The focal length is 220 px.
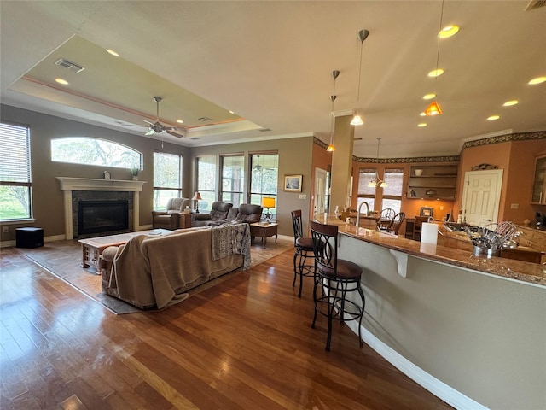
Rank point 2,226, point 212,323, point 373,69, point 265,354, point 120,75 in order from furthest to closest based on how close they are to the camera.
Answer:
point 2,226
point 120,75
point 373,69
point 212,323
point 265,354

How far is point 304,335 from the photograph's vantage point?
85.3 inches

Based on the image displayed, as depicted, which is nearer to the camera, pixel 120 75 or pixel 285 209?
pixel 120 75

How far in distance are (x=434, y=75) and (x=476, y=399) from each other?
3.31 m

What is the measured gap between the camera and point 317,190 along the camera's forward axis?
639 cm

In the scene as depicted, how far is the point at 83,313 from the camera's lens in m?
2.36

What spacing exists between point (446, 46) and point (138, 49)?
3.37m

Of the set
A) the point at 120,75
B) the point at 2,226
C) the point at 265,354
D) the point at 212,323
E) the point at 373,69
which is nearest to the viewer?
the point at 265,354

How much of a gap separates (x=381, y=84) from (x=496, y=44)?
1136mm

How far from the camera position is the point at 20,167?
15.2ft

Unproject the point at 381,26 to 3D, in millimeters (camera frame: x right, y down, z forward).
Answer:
(1015, -1660, 2016)

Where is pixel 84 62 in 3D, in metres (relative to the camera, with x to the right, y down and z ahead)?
(-2.84, -2.14, 3.25)

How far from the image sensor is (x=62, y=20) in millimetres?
2125

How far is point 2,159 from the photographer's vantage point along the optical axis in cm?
437

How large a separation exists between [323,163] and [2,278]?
6.84 m

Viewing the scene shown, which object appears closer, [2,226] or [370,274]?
[370,274]

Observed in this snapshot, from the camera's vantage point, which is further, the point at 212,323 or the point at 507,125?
the point at 507,125

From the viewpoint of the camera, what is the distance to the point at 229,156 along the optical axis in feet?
24.4

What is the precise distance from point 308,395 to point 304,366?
0.24 m

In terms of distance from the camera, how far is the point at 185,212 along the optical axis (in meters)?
6.65

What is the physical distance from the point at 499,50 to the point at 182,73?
12.2ft

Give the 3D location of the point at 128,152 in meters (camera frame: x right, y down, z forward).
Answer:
(-4.35, -1.58, 6.50)

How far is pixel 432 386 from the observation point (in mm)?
1592
